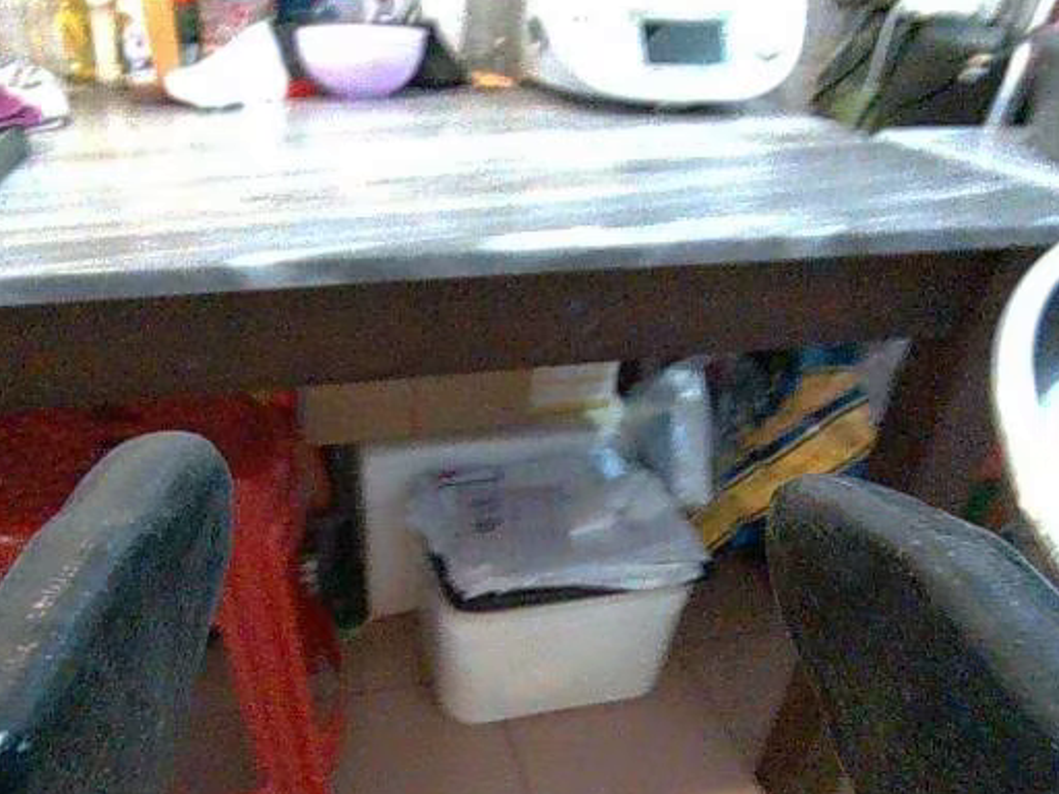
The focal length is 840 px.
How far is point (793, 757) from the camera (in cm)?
91.5
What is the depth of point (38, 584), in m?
0.067
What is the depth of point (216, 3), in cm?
83.4
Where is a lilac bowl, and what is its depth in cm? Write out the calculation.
Pixel: (352, 58)
Edges: (303, 60), (420, 60)
Span in pixels = 420 − 303 = 117 px
Real span ≈ 12.1 cm
Distance = focal length × real span / span in pixels = 840 × 12.1 / 117 = 86.9 cm
